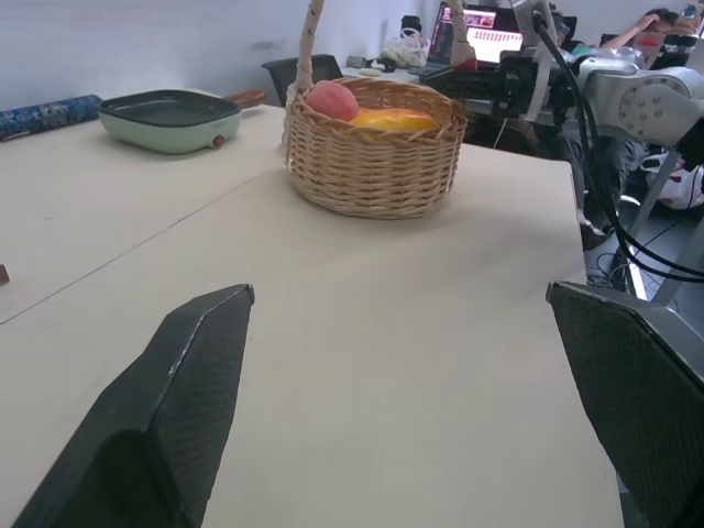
camera range to the surface at (662,136) - 37.4 cm
which nearer the surface at (183,405) vs the wicker basket at (374,165) - The surface at (183,405)
depth to the surface at (617,366) - 7.5 cm
the surface at (493,78) camera range - 40.2 cm
measured depth of the surface at (570,228) - 51.5 cm
which farther the surface at (316,168) vs the surface at (194,330) - The surface at (316,168)
